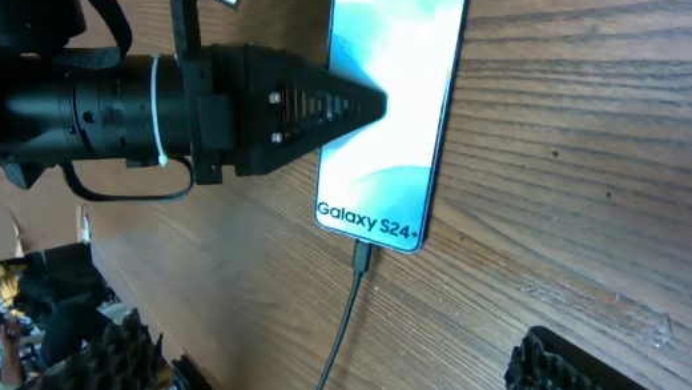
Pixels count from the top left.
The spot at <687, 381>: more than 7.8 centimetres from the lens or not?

Yes

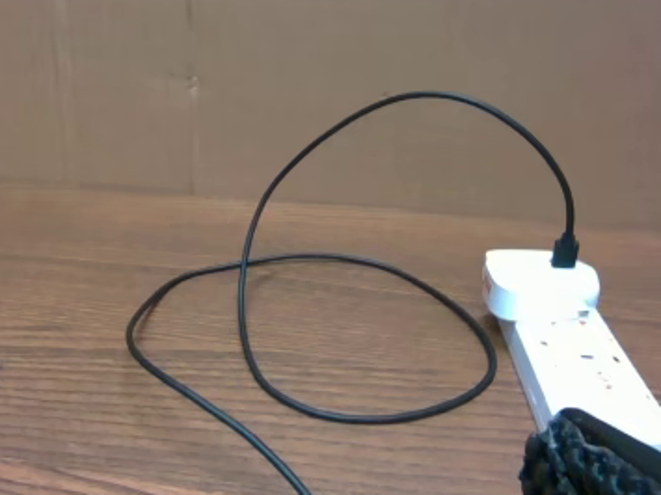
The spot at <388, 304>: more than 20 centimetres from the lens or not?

Yes

